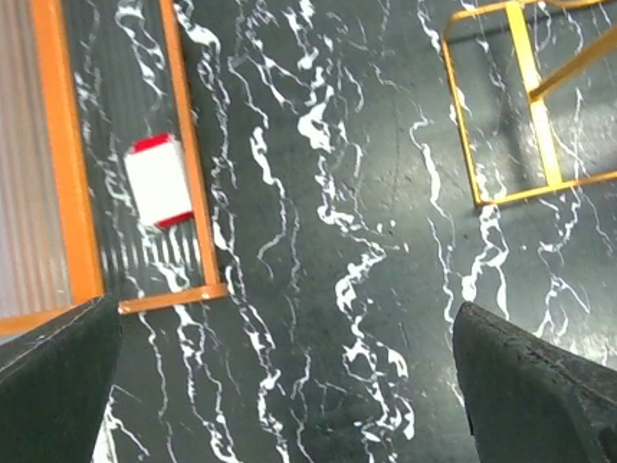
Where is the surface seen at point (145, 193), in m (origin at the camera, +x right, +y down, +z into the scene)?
(-0.146, -0.034, 0.503)

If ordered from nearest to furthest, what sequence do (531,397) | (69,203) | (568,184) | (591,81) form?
1. (531,397)
2. (69,203)
3. (568,184)
4. (591,81)

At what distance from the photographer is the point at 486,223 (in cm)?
48.6

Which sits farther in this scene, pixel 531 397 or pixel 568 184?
pixel 568 184

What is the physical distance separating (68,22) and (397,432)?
1.614 feet

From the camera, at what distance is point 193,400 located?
0.51 m

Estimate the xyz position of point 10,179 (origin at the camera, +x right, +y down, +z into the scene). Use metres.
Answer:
(-0.215, -0.038, 0.400)

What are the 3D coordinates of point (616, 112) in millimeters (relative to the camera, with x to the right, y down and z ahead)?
(256, -99, 475)

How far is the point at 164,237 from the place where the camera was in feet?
1.71

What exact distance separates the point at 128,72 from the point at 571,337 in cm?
46.1

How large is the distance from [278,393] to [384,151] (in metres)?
0.23

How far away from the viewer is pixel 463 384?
139 mm

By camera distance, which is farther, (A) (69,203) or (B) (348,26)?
(B) (348,26)

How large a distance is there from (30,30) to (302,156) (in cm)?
23.6

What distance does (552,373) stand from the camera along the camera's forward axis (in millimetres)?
94

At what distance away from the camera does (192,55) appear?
1.718ft

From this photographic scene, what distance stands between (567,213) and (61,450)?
45.8 centimetres

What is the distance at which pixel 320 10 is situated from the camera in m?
0.51

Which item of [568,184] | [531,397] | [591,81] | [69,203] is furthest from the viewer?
[591,81]

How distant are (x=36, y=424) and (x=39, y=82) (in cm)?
34.5

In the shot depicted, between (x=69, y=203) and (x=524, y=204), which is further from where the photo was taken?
(x=524, y=204)

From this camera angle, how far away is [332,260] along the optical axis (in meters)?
0.50

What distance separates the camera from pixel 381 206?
0.50 m
